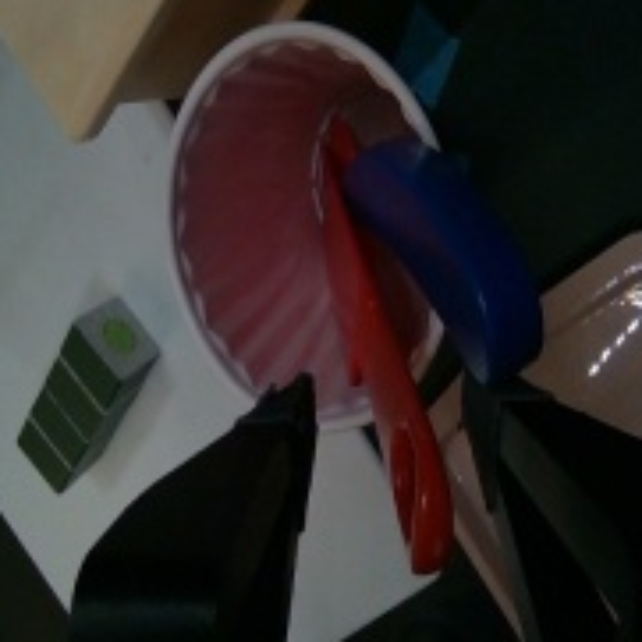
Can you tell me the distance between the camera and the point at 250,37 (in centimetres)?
18.8

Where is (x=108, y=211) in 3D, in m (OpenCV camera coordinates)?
(-0.128, -0.050, 0.346)

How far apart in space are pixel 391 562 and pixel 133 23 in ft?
0.838

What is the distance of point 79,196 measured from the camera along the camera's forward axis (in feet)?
1.151

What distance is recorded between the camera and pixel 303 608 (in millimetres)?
366

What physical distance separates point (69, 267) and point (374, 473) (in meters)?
0.218

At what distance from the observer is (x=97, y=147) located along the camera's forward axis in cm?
33.8

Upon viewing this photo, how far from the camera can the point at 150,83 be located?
226 millimetres

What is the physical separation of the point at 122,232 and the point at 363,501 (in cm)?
19.0

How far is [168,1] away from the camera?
192mm

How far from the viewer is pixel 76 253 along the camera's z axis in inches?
14.24

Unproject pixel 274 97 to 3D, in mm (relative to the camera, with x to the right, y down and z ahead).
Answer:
(-19, -68, 230)

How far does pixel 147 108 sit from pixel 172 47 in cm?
10.9

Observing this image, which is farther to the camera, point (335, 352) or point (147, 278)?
point (147, 278)

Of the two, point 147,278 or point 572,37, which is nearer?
point 572,37

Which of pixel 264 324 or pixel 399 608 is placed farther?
pixel 399 608

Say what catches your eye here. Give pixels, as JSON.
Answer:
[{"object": "blue knife", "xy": [455, 250]}, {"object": "red knife", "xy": [391, 374]}]

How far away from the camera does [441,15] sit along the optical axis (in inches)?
10.07
